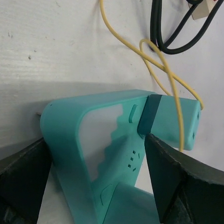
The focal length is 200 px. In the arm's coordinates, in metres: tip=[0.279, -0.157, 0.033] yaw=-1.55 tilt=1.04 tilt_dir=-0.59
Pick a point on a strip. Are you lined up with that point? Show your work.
Strip: pixel (77, 144)
Where the gripper would land if lowered vertically: (99, 137)
Gap right in the image ≈ -0.038 m
Gap up in the image ≈ 0.006 m, ignoring height (the point only appears below the landing spot because of the viewpoint)
Image right, in the arm's axes = (cos(yaw), sin(yaw)) = (cos(-1.55), sin(-1.55)) = (0.021, -1.000)
Image up, in the arm's axes = (-sin(yaw), cos(yaw)) = (1.000, 0.021)
Move = gap right × image right + gap up × image up = -0.038 × (0.021, -1.000) + 0.006 × (1.000, 0.021) = (0.005, 0.038) m
Goal = tip + move = (0.279, -0.157) + (0.005, 0.038) = (0.284, -0.119) m
Length of the move = √(0.005² + 0.038²) = 0.038 m
Lined up (within 0.02 m)? 0.038 ≥ 0.02, so no
